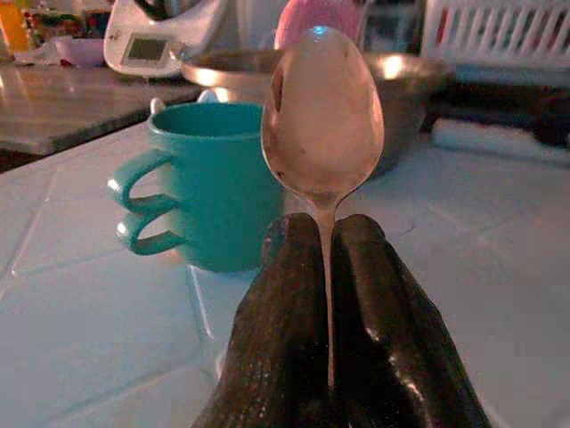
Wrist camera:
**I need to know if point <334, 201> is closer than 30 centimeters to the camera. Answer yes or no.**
Yes.

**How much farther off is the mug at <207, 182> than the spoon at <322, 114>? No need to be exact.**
Close to 6 centimeters.

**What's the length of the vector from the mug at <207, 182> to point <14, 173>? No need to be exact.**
approx 28 centimeters

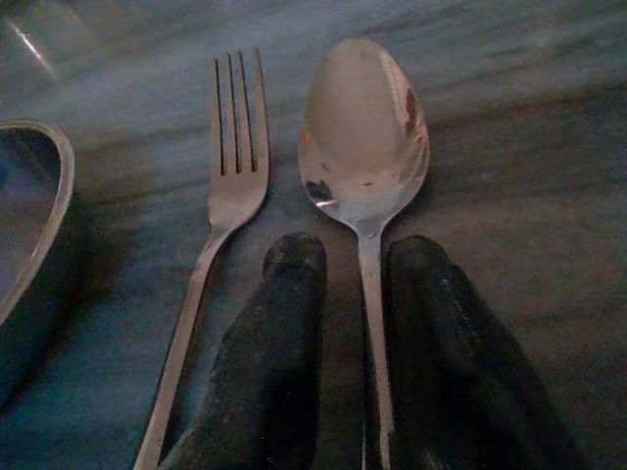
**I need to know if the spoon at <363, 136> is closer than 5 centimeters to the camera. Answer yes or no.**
No.

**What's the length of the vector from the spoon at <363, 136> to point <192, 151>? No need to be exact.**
approx 6 centimeters

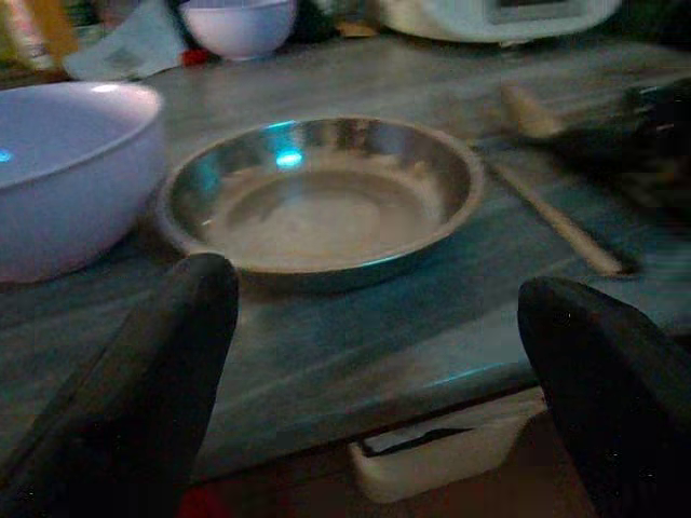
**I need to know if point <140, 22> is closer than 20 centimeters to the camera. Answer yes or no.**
No.

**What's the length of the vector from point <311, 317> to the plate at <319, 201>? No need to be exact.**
approx 9 centimeters

